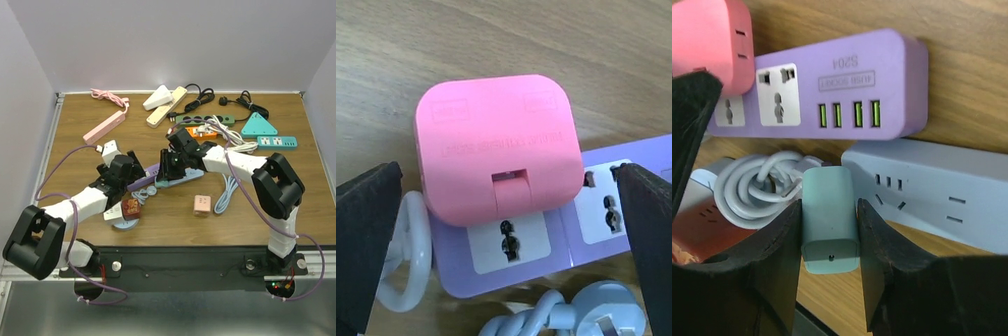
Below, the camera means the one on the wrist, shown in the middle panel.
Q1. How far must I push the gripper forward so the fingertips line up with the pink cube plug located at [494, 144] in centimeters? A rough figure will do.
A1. 1 centimetre.

